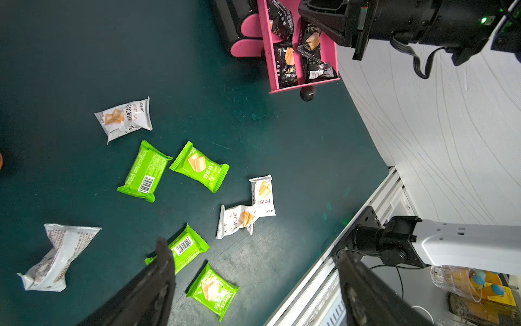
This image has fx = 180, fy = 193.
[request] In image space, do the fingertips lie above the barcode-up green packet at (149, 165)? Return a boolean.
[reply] False.
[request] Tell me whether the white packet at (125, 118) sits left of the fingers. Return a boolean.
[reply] True
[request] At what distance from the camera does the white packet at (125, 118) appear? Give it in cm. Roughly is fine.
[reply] 28 cm.
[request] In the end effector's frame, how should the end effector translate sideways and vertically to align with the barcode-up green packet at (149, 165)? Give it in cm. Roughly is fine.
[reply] Left 17 cm / down 5 cm.
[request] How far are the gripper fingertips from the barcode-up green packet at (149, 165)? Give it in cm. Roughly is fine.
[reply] 26 cm.
